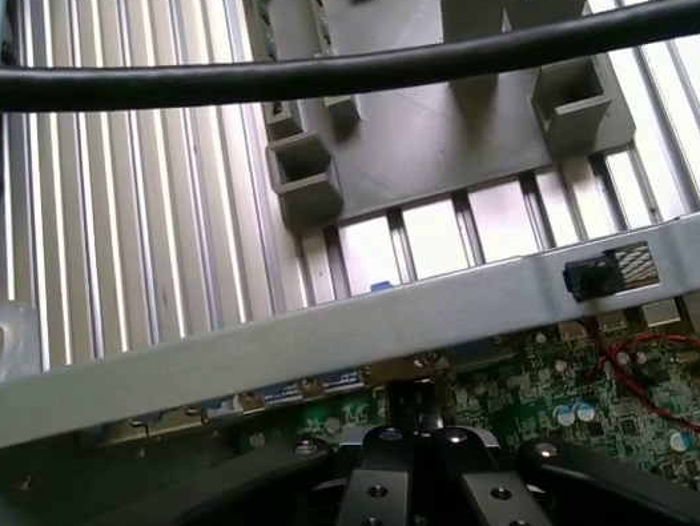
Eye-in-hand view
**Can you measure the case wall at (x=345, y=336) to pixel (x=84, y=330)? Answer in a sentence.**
Going straight from the case wall at (x=345, y=336) to pixel (x=84, y=330) covers 27 centimeters.

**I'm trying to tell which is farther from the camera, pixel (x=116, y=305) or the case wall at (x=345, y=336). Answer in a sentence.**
Of pixel (x=116, y=305) and the case wall at (x=345, y=336), the more remote from the camera is pixel (x=116, y=305).

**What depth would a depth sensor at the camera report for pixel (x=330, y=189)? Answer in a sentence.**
Relative to the camera, pixel (x=330, y=189) sits at a depth of 29 centimeters.

